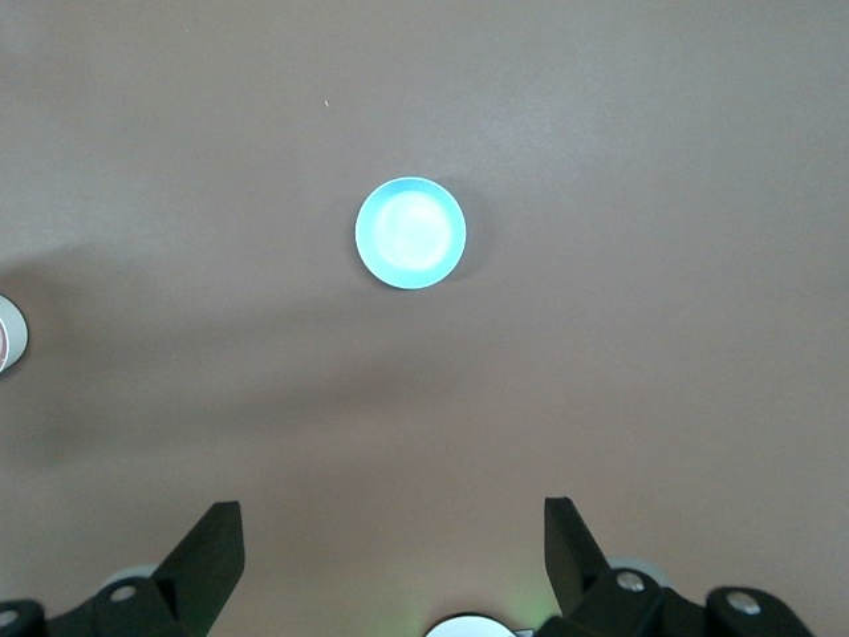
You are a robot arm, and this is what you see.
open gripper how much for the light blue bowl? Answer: 12.0 centimetres.
